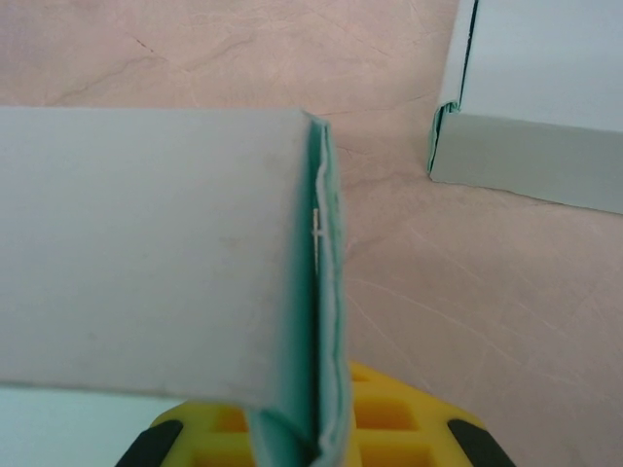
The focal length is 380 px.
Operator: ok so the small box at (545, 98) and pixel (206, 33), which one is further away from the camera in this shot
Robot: Pixel (206, 33) is more distant.
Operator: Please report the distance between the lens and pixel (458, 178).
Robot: About 15.5 cm.
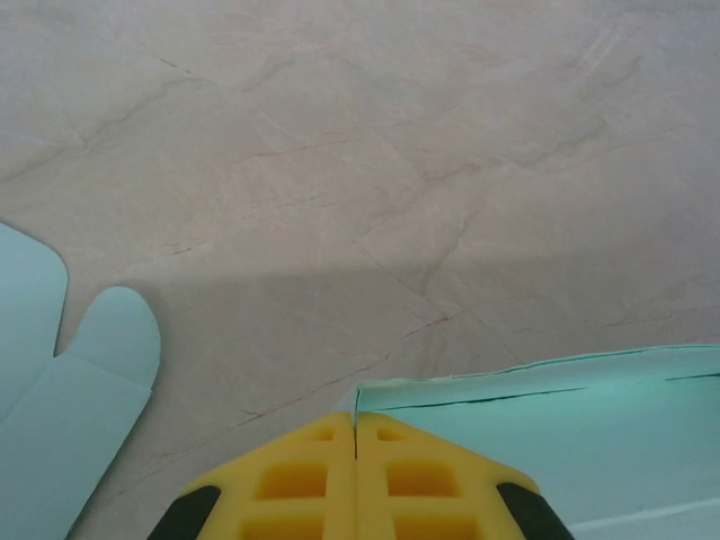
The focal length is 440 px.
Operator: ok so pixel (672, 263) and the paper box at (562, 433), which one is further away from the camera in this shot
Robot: Pixel (672, 263) is more distant.
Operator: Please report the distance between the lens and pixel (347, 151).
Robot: About 24.2 cm.
